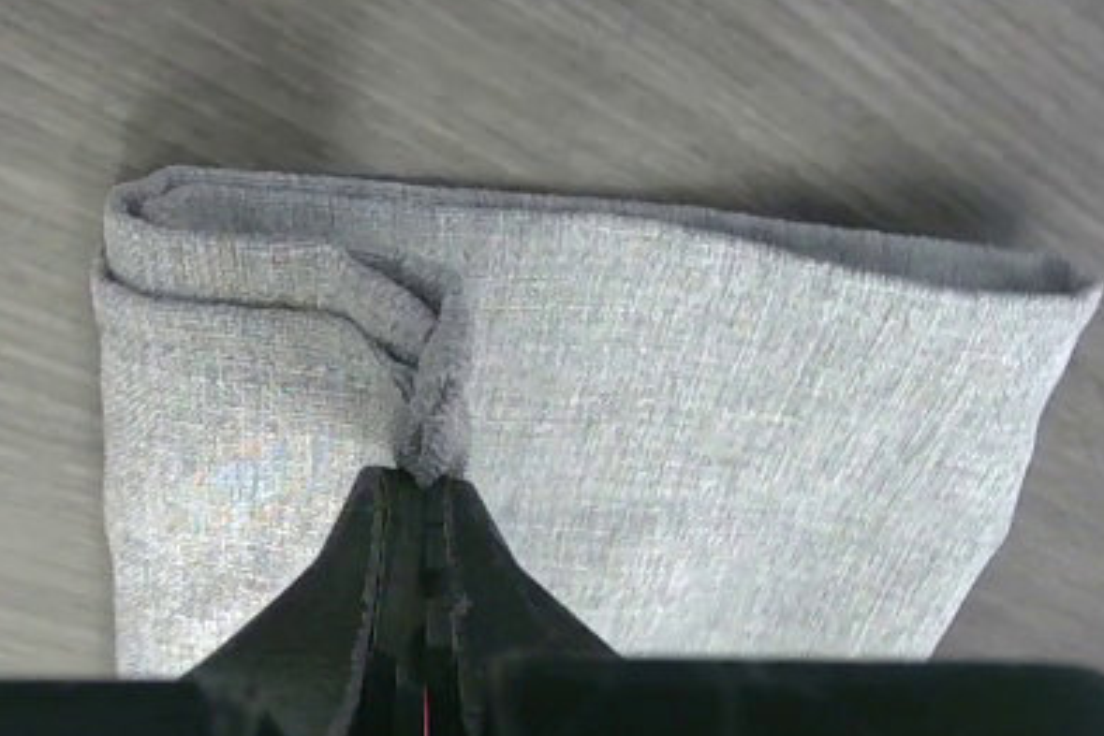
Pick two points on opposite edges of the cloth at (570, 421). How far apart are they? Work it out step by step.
True span ~ 17.8 cm
Edges: (105, 421), (1037, 421)
Apparent span = 1037 - 105 = 932 px
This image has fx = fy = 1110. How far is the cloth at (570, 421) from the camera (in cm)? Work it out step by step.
Depth = focal length * true span / apparent span = 1110 * 17.8 / 932 = 21.2 cm
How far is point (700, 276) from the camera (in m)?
0.197
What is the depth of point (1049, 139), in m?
0.203
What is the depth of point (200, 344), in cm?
17.7
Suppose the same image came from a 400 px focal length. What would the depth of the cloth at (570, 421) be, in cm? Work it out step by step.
Depth = focal length * true span / apparent span = 400 * 17.8 / 932 = 7.6 cm
